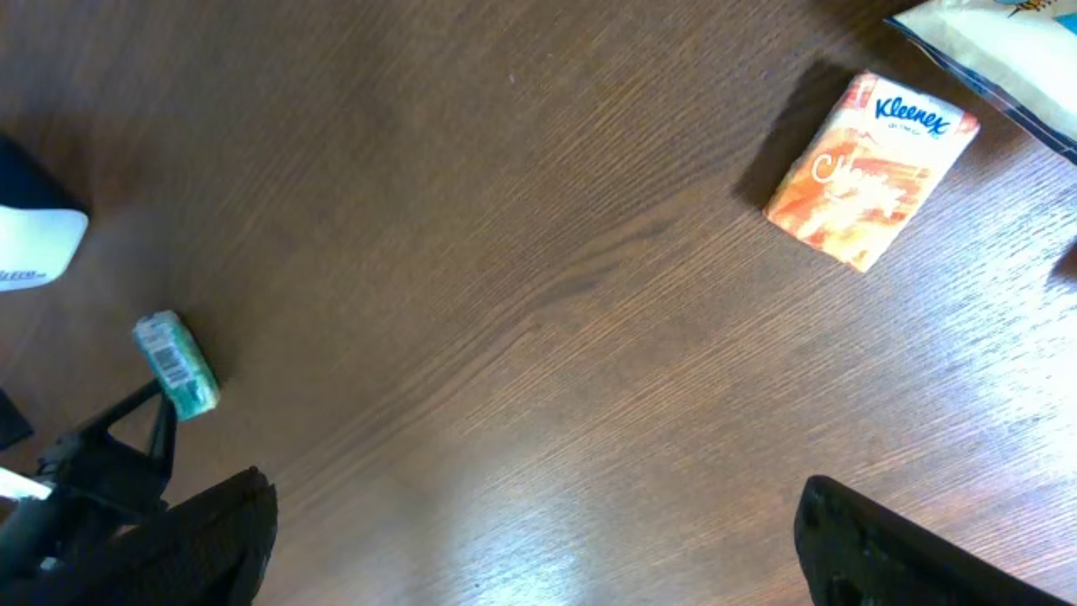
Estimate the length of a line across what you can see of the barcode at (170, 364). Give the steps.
Real size ~ 3.0 cm
Edges: (162, 348), (180, 384)
Apparent size = sqrt((180 - 162)**2 + (384 - 348)**2) = 40 px
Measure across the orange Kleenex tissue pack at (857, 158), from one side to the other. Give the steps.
Real size ~ 5.3 cm
Edges: (820, 132), (921, 203)
Apparent size = sqrt((921 - 820)**2 + (203 - 132)**2) = 123 px
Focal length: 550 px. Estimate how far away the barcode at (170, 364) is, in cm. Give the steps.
Depth = focal length * real size / apparent size = 550 * 3.0 / 40 = 41.2 cm
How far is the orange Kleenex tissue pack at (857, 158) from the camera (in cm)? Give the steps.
Depth = focal length * real size / apparent size = 550 * 5.3 / 123 = 23.7 cm
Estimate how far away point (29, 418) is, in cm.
51.2
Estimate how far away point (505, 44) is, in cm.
28.9
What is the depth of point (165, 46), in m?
0.344
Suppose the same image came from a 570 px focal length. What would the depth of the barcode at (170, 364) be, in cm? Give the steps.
Depth = focal length * real size / apparent size = 570 * 3.0 / 40 = 42.8 cm
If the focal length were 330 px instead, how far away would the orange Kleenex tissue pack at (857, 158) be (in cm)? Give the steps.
Depth = focal length * real size / apparent size = 330 * 5.3 / 123 = 14.2 cm
